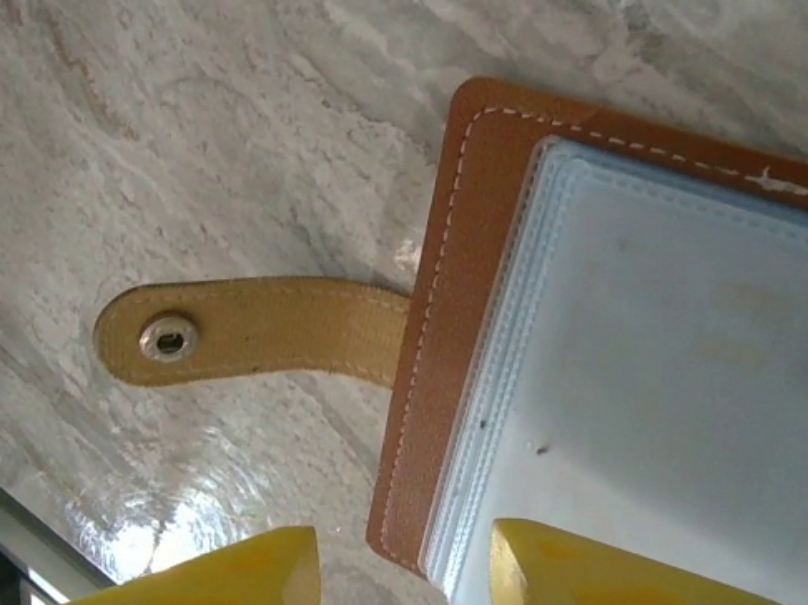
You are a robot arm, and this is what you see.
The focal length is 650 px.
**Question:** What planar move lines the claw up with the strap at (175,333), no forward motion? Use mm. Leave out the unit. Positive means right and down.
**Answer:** (-44, -14)

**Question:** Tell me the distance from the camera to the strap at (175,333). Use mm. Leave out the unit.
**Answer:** 126

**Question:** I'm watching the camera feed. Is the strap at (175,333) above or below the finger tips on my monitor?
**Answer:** above

